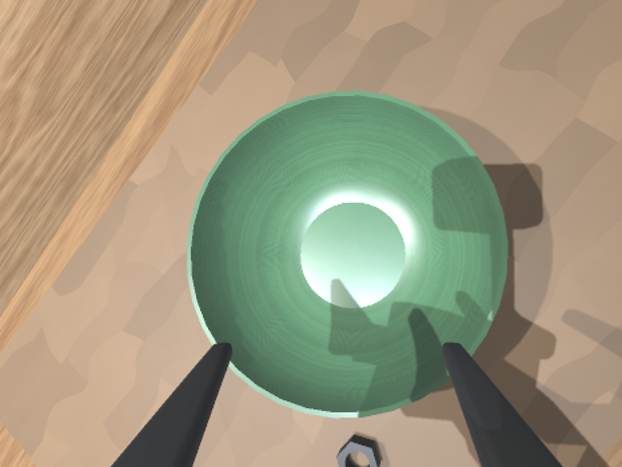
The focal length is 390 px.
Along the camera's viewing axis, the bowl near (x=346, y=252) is 29.0 centimetres out.
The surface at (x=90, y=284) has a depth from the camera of 35.4 centimetres.
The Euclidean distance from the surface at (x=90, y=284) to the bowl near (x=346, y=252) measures 22.6 centimetres.
